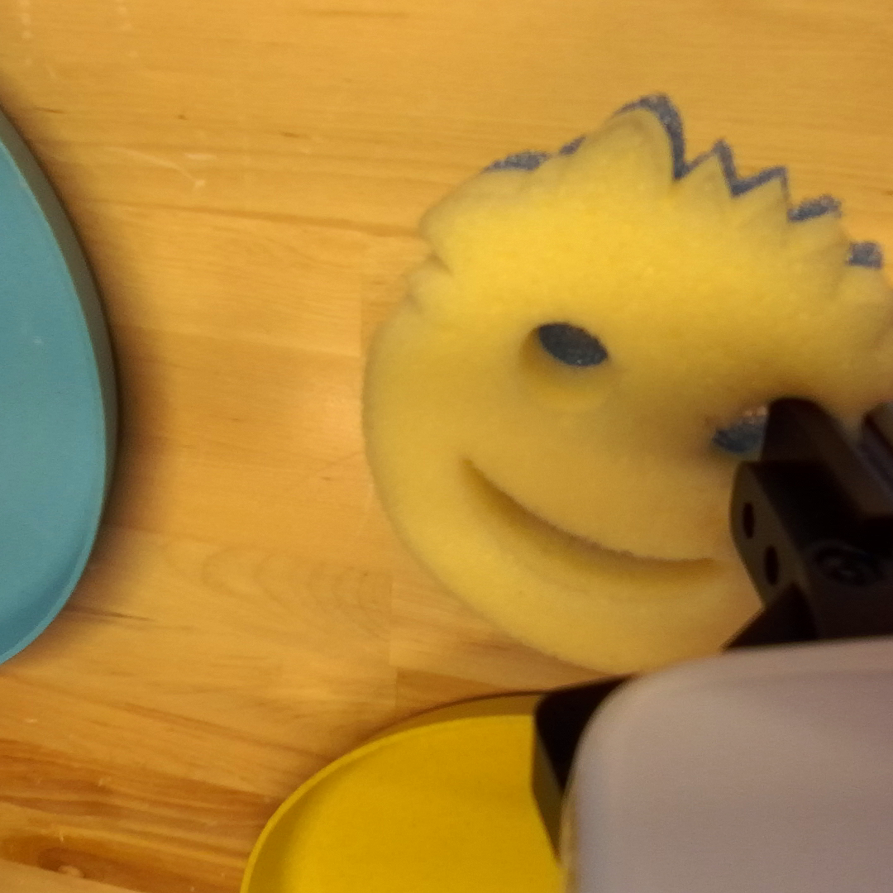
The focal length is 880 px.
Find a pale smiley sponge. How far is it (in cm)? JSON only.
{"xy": [639, 298], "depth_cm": 14.2}
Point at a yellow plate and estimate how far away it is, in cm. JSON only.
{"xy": [413, 819], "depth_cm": 31.2}
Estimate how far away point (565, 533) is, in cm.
17.7
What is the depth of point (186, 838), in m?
0.346
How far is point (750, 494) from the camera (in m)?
0.143
